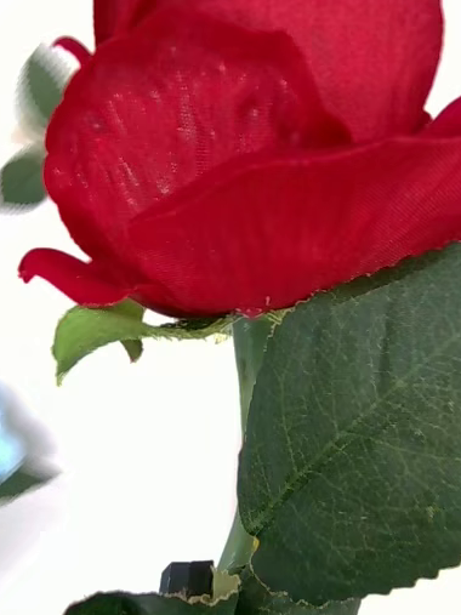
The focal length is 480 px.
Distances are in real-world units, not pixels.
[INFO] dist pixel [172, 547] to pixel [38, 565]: 0.083 metres
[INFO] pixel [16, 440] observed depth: 0.277 metres
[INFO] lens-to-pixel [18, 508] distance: 0.275 metres
